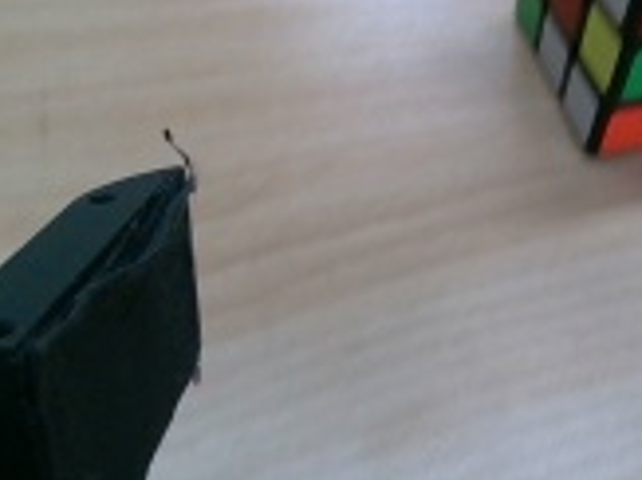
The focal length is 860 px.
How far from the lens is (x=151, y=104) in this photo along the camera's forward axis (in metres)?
0.215

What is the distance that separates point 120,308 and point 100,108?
140 mm

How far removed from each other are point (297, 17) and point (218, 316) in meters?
0.093

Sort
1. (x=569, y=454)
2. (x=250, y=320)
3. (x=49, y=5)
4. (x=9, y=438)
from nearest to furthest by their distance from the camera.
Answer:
1. (x=9, y=438)
2. (x=569, y=454)
3. (x=250, y=320)
4. (x=49, y=5)

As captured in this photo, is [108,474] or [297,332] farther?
[297,332]

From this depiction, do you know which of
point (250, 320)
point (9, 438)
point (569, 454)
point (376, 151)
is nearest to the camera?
point (9, 438)

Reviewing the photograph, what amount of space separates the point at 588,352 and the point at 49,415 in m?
0.123

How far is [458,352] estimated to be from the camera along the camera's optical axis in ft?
0.563

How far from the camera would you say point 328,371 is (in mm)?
171

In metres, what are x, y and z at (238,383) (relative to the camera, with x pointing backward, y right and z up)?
(-0.171, -0.015, -0.028)

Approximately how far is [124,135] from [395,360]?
0.087 metres

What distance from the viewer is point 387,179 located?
19.8cm

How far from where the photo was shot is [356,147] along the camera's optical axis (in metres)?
0.204

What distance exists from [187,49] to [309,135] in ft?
0.145

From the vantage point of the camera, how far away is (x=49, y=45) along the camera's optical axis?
0.753 ft

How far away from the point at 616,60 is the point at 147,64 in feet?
0.385

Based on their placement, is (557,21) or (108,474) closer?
(108,474)

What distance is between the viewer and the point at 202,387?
171mm

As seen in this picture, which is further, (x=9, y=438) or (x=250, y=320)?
(x=250, y=320)

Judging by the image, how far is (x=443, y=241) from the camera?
0.614ft

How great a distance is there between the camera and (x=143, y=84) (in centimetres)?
22.0

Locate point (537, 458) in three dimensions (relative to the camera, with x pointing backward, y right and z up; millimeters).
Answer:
(-158, 41, -41)

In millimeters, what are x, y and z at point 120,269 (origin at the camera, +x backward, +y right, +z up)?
(-86, -19, -3)
